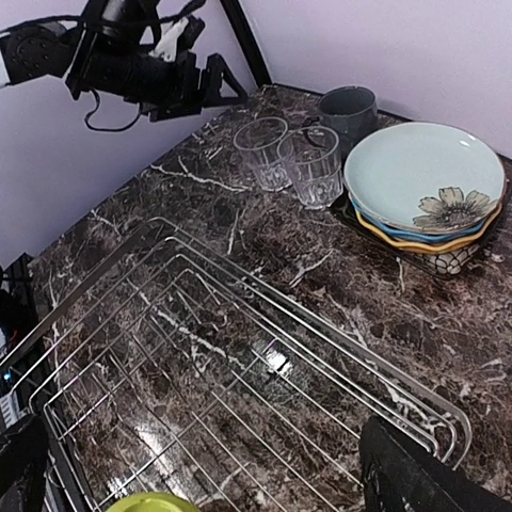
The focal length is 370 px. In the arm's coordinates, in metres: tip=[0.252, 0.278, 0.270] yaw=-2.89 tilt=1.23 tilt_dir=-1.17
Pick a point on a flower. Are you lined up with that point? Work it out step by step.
Flower: pixel (456, 210)
Spot straight below the gripper: (320, 497)
Gap right in the picture ≈ 0.209 m
Gap up in the picture ≈ 0.233 m
Picture right, in the arm's axes = (cos(yaw), sin(yaw)) = (cos(-2.89), sin(-2.89)) = (-0.969, -0.249)
Picture up, in the arm's axes = (-sin(yaw), cos(yaw)) = (0.249, -0.969)
Move = gap right * picture right + gap up * picture up = 0.209 * (-0.969, -0.249) + 0.233 * (0.249, -0.969) = (-0.145, -0.278) m
New position = tip + move = (0.252, 0.278) + (-0.145, -0.278) = (0.107, 0.000) m
Distance to move = sqrt((-0.145)^2 + (-0.278)^2) = 0.314 m
Lined up (within 0.02 m)? 0.314 >= 0.02, so no
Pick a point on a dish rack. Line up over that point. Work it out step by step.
Dish rack: pixel (181, 379)
Spot straight below the gripper: (320, 497)
Gap right in the picture ≈ -0.142 m
Gap up in the picture ≈ 0.151 m
Picture right, in the arm's axes = (cos(yaw), sin(yaw)) = (cos(-2.89), sin(-2.89)) = (-0.969, -0.249)
Picture up, in the arm's axes = (-sin(yaw), cos(yaw)) = (0.249, -0.969)
Move = gap right * picture right + gap up * picture up = -0.142 * (-0.969, -0.249) + 0.151 * (0.249, -0.969) = (0.175, -0.111) m
New position = tip + move = (0.252, 0.278) + (0.175, -0.111) = (0.427, 0.167) m
Distance to move = sqrt(0.175^2 + (-0.111)^2) = 0.207 m
Lined up already (within 0.02 m)? 0.207 >= 0.02, so no
